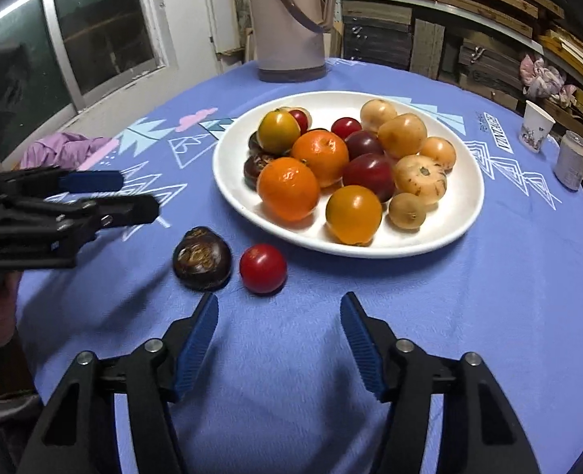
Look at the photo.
Query: I want to know how far the spot at 281,52 is from the camera. Measure in centimeters.
Result: 40.1
Query: Tell me if the plate located at 472,196 is farther away than the spot at 85,225.
Result: Yep.
Query: Can you tell if the spot at 367,363 is more than 16 cm away from the camera?
Result: Nope.
Query: Is the spot at 149,168 or the spot at 113,217 the nearer one?
Result: spot at 113,217
Query: Which has the lower depth value, the spot at 282,44 or the spot at 457,352?
Result: spot at 457,352
Query: What's the 3D distance the spot at 457,352 to the plate located at 472,196 (centimeters)?
Result: 12.5
